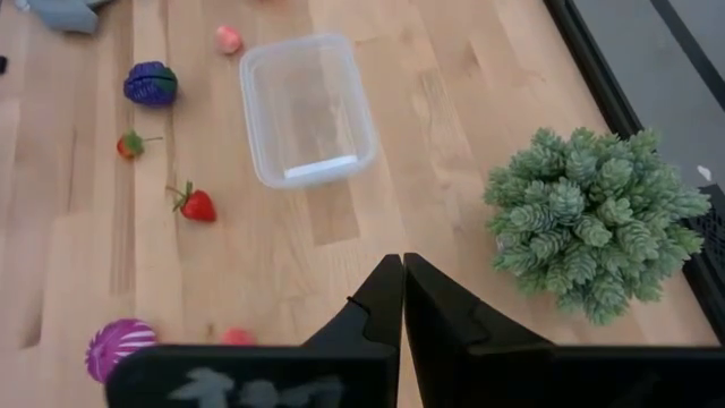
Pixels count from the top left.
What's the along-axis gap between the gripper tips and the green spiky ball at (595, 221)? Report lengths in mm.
132 mm or so.
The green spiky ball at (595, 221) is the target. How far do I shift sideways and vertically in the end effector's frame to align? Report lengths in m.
Shift 0.146 m to the right and 0.041 m down.
